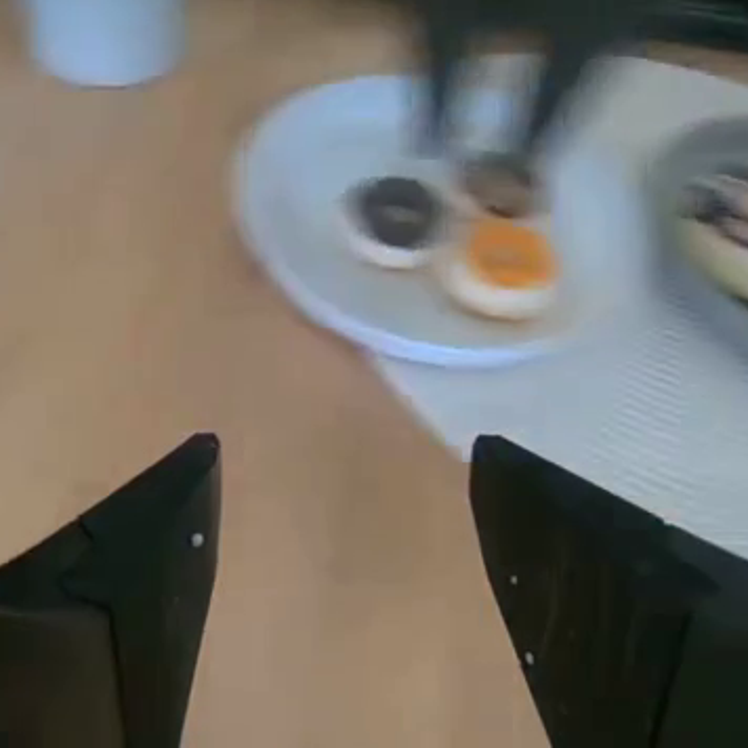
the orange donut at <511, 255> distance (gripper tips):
9.0in
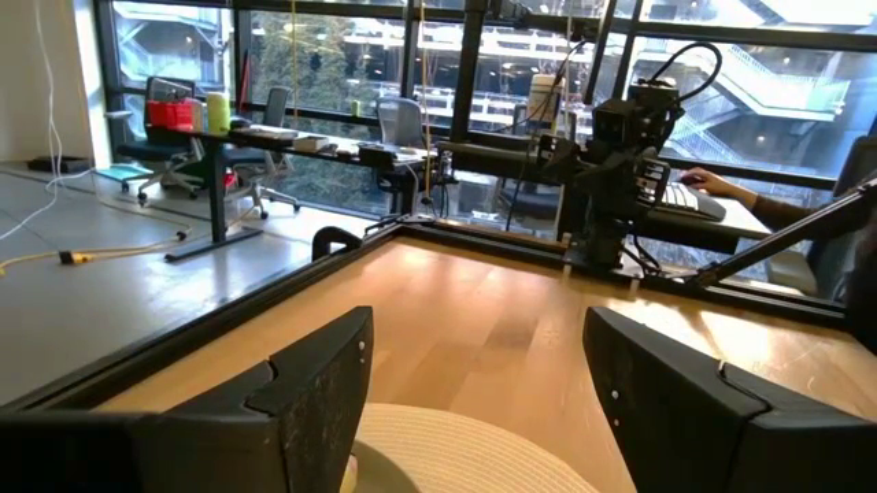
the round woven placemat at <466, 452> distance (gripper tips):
9.9in
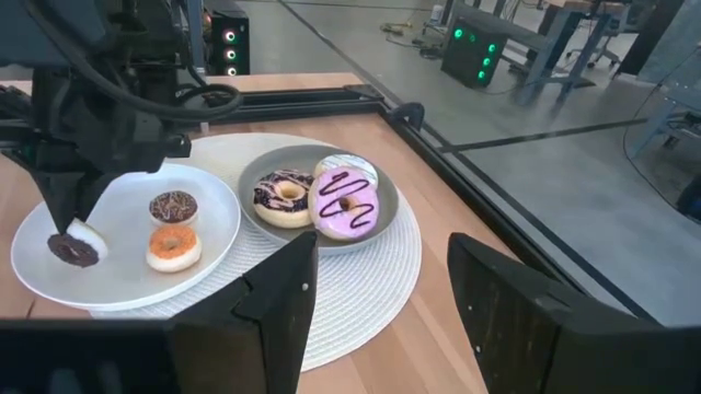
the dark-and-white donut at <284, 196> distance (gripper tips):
12.1in
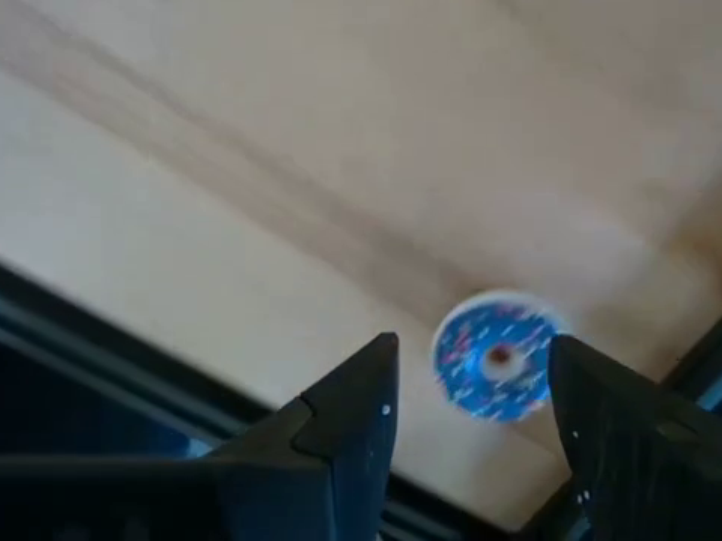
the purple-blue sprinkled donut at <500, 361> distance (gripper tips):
3.6in
